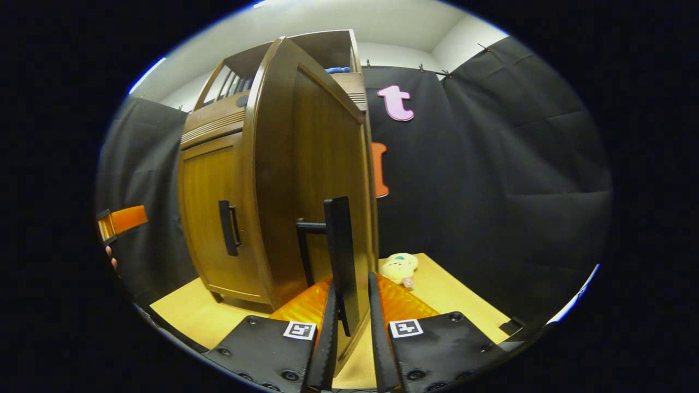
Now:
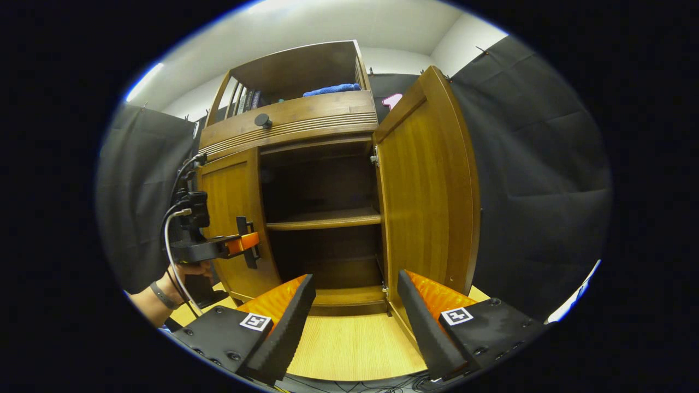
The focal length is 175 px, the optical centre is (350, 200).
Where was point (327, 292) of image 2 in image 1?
hidden
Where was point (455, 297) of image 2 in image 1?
on the gripper
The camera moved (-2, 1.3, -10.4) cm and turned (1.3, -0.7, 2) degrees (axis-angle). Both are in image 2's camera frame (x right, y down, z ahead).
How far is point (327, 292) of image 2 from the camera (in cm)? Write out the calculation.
Same point in image 1: hidden, so can't triangulate
Depth by eye ≈ 54.1 cm
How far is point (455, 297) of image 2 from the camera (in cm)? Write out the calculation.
Same point in image 1: it moves with the camera, so can't triangulate
Depth by eye ≈ 8.2 cm
